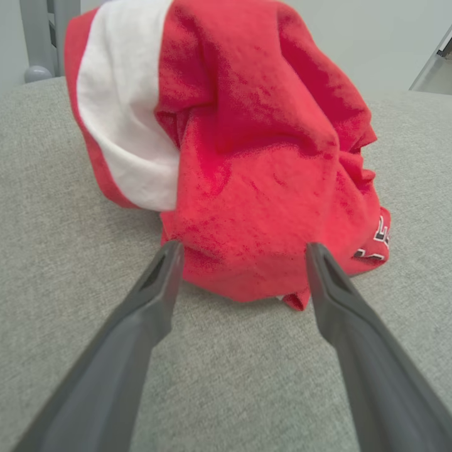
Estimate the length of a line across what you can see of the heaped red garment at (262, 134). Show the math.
Physical span: about 12.6 cm
Opposite edges: (102, 191), (363, 100)
Span in pixels = sqrt((363 - 102)^2 + (191 - 100)^2) = 276 px
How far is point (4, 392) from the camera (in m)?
0.123
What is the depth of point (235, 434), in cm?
11.4
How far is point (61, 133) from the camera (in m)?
0.212
